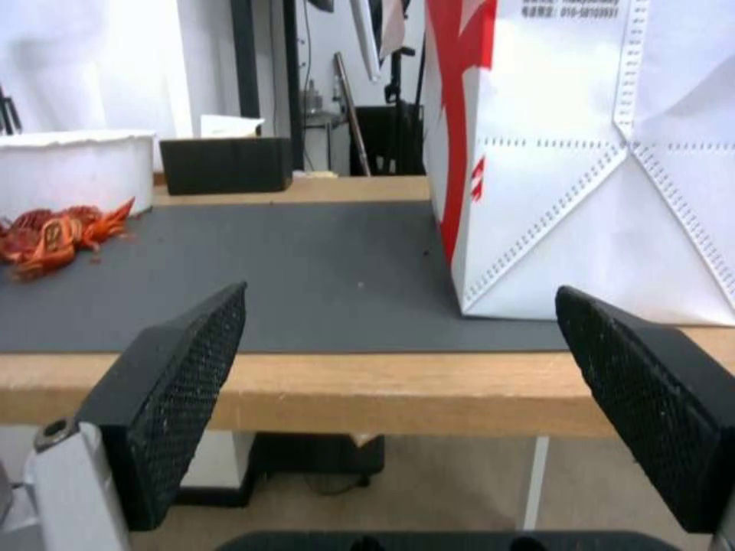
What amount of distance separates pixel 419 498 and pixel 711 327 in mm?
1023

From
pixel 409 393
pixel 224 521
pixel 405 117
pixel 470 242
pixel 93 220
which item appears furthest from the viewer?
pixel 405 117

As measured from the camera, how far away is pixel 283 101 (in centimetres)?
130.9

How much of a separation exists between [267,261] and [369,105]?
2.46 meters

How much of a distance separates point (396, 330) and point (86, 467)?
8.25 inches

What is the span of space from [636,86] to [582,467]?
1.27m

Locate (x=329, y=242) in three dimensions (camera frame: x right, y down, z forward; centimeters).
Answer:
(-4.6, -3.0, 44.1)

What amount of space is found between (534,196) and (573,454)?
1.28 metres

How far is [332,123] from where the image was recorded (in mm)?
1949

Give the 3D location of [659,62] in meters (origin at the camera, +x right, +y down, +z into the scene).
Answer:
(0.167, -0.092, 0.213)

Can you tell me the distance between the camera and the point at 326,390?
0.696 ft

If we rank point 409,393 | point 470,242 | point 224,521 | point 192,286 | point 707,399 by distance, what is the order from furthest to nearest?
point 224,521 > point 192,286 > point 470,242 > point 409,393 > point 707,399

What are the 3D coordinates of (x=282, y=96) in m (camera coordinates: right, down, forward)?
(-0.302, -0.472, 1.308)

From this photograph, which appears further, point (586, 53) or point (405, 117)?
point (405, 117)

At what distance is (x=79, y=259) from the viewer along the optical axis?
0.42 m

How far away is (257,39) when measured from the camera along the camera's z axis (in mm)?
1078

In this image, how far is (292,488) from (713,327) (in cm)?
115.1

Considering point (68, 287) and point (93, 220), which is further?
point (93, 220)

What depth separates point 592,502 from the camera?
111.2cm

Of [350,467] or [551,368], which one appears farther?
[350,467]

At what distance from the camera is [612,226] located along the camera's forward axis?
0.776 ft

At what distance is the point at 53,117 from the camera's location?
859mm

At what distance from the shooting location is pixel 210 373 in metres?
0.10
